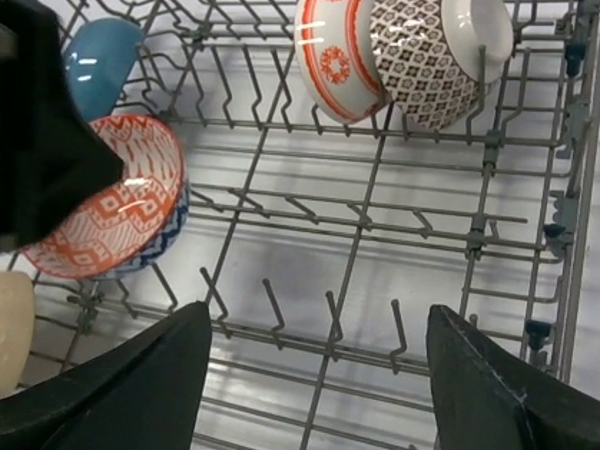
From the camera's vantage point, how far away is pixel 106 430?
86 millimetres

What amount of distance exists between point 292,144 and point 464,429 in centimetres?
42.4

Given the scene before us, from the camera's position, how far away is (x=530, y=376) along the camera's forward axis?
0.091 m

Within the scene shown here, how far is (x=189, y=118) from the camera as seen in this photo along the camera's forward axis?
1.802ft

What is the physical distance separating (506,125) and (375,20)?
134 millimetres

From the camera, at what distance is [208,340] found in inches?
5.98

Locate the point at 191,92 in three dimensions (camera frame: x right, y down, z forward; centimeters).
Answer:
(-10.7, -13.0, 56.7)

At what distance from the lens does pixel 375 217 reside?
460 millimetres

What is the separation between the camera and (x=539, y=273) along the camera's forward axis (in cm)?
40.0

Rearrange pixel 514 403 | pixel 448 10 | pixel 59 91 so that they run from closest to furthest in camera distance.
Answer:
pixel 514 403 → pixel 59 91 → pixel 448 10

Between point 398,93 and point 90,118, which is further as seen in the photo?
point 90,118

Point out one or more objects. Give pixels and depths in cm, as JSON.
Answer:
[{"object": "dark-patterned bowl", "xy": [431, 50], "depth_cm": 37.7}, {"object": "orange-and-white bowl", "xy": [337, 50], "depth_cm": 40.6}]

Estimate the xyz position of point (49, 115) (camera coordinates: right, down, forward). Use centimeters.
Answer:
(-9.7, -4.3, 22.6)

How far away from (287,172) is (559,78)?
0.239 meters

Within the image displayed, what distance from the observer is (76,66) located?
1.627 feet

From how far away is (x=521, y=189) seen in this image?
0.427 metres

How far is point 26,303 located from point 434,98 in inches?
13.30

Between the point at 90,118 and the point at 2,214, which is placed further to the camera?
the point at 90,118
